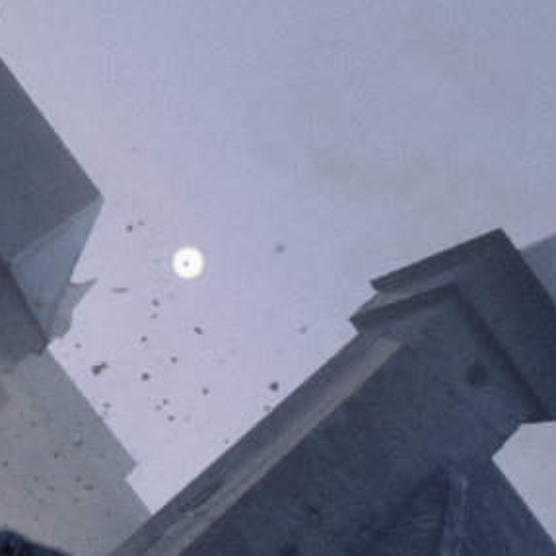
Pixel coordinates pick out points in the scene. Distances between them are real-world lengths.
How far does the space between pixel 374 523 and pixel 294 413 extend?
291 centimetres

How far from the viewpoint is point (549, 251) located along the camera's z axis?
18.0 metres

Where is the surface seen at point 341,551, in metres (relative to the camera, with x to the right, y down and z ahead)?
(1.15, 5.18, 11.70)

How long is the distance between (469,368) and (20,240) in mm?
11827

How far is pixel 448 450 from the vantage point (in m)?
13.5

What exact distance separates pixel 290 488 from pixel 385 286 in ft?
26.6

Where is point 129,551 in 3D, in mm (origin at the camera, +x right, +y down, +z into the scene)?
(-3057, 5691, 12046)

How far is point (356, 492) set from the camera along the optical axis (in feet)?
40.0

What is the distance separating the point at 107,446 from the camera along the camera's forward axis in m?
46.7

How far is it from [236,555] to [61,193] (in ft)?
42.6

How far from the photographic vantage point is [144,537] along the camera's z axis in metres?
12.3

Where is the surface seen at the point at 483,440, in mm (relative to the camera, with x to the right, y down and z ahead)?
(4165, 3502, 13945)

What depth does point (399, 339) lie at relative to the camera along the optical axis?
46.8 ft

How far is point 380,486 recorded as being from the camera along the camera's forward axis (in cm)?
1247

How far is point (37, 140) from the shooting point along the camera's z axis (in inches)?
774

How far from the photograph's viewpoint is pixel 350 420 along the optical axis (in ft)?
41.3
